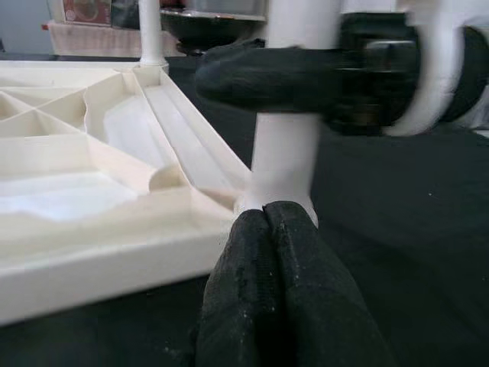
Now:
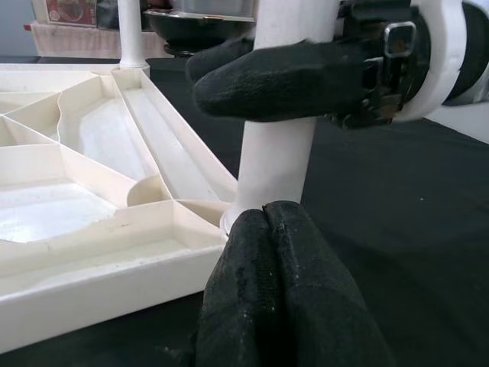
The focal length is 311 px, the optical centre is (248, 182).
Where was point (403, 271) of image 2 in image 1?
[409, 260]
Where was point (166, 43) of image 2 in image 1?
[178, 42]
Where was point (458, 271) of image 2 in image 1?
[462, 261]
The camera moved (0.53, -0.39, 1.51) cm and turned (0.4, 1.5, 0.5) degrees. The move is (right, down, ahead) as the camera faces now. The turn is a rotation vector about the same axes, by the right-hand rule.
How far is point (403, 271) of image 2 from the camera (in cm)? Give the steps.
Match in image 1: (409, 260)
Lens distortion: small
Corrected for the turn = (409, 260) rotated by (-0.4, -1.5, -0.5) degrees = (400, 260)
Parallax in y = 260 - 271 = -11 px
Pixels from centre = 260 - 182 = 78 px
Depth = (focal length · move down - pixels from centre · move ahead) / parallax = (311 · (-0.39) - 78 · 1.51) / (-11) = (-121.29 - 117.78) / (-11) = -239.07 / (-11) = 21.7 cm
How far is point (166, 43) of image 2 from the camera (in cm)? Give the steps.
Match in image 1: (178, 42)
Lens distortion: small
Corrected for the turn = (178, 42) rotated by (-0.4, -1.5, -0.5) degrees = (168, 44)
Parallax in x = 168 - 166 = 2 px, too small to triangulate
Depth ≈ 103.2 cm
